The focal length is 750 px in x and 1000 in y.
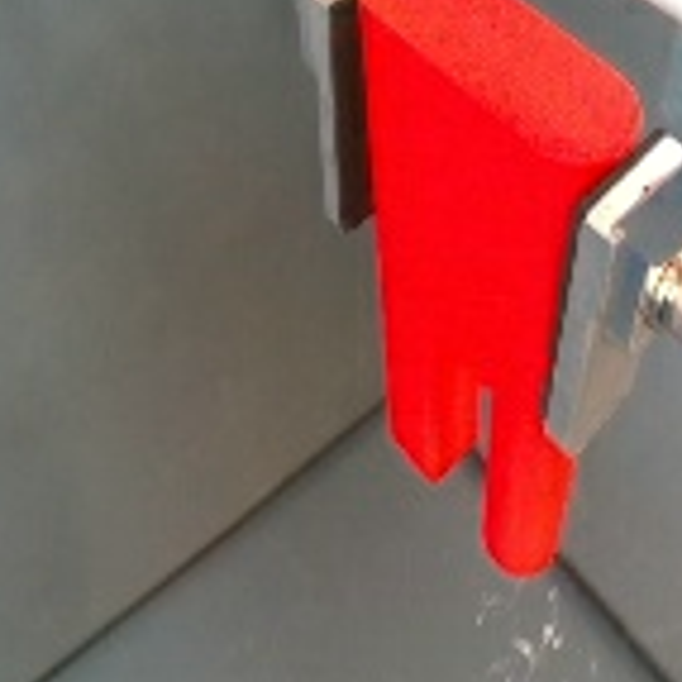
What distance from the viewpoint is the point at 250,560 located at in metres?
0.377

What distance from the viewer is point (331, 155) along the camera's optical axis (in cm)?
15.1

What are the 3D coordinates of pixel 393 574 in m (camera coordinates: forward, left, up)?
(0.375, -0.027, -0.089)

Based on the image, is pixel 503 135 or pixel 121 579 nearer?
pixel 503 135

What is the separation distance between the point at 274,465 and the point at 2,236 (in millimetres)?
146

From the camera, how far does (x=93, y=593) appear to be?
0.346 meters

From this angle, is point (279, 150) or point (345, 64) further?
point (279, 150)

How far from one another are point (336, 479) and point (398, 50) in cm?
28.7

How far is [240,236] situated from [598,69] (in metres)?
0.276

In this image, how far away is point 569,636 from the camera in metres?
0.358

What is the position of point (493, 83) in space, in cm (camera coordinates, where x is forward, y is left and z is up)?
(12.1, -2.5, 3.1)

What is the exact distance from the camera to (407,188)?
14.5cm

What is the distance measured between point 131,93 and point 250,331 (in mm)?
97

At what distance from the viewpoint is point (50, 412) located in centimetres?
33.8

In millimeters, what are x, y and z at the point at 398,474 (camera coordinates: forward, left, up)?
(407, -32, -55)

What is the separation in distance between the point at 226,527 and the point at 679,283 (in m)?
0.305

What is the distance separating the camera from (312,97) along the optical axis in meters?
0.399

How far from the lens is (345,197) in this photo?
0.518ft

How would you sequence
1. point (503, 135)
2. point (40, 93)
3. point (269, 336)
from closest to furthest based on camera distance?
point (503, 135)
point (40, 93)
point (269, 336)

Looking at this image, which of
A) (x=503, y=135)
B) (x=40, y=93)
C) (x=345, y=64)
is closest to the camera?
(x=503, y=135)

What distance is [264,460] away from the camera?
0.387m

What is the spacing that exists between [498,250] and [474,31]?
0.091 ft

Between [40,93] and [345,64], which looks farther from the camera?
[40,93]
